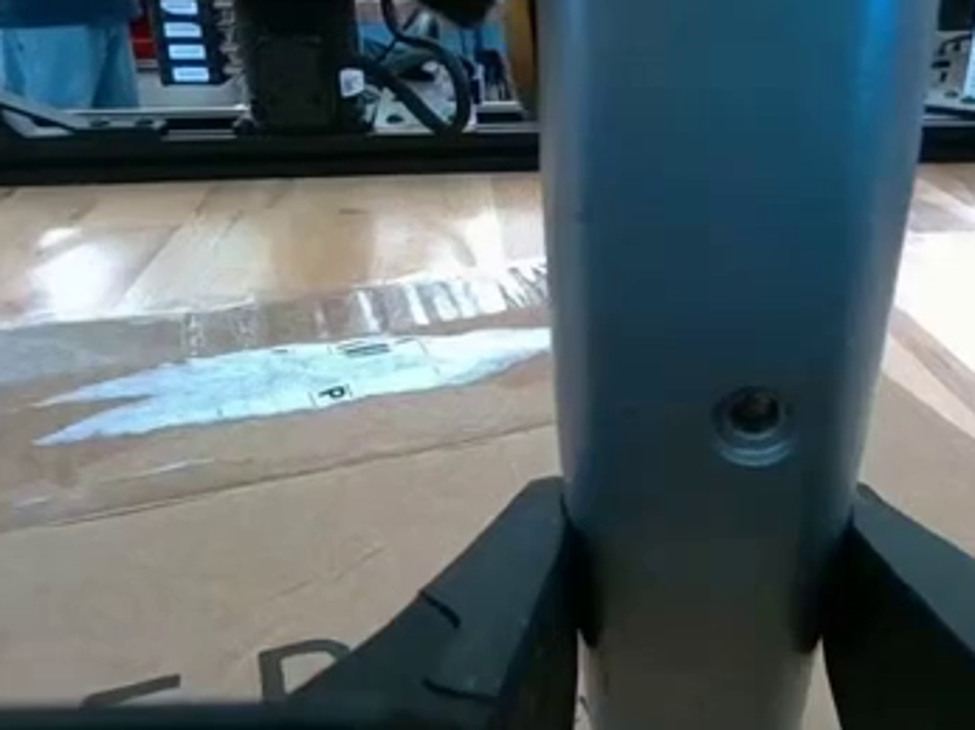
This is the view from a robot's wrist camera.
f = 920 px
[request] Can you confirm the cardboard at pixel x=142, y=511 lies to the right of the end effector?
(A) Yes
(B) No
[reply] B
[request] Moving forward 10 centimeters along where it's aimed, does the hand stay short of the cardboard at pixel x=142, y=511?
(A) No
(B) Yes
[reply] A
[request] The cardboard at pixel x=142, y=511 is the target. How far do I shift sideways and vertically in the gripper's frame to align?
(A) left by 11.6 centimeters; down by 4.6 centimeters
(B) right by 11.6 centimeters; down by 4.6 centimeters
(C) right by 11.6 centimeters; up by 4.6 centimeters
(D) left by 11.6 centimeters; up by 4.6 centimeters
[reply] A
